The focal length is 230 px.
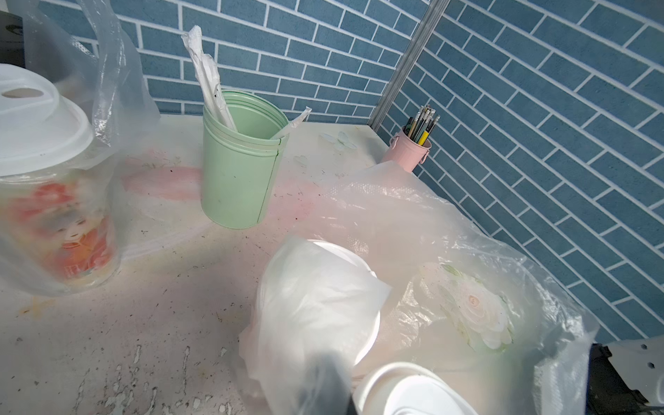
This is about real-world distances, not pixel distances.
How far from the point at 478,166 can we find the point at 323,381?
78.1 cm

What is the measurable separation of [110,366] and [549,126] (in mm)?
882

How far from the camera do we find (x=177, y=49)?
1.477ft

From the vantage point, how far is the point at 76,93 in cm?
18.1

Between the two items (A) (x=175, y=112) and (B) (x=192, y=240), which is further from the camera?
(A) (x=175, y=112)

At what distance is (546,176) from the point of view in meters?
0.601

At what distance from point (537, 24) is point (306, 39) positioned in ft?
1.745

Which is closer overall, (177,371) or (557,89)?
(177,371)

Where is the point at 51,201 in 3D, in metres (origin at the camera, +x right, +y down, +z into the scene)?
(-0.199, -0.004, 0.160)

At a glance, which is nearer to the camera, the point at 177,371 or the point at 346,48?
the point at 177,371

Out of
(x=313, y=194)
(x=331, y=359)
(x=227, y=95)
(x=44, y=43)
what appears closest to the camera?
(x=331, y=359)

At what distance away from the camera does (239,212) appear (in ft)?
1.165

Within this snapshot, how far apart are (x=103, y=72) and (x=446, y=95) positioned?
2.617 feet

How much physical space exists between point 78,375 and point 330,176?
0.483 meters

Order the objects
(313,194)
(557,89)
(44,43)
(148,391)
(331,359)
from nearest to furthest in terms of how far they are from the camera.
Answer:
1. (331,359)
2. (44,43)
3. (148,391)
4. (313,194)
5. (557,89)

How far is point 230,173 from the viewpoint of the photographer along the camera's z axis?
12.10 inches

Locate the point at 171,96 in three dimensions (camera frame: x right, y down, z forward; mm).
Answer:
(-334, -214, 492)

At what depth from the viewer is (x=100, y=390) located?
200mm

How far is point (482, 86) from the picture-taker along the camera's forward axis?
67.4 cm

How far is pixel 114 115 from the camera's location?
6.78 inches

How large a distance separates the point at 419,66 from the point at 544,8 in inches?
11.56

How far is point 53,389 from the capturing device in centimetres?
18.9

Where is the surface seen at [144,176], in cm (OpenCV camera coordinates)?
(-29.3, -4.5, 36.1)
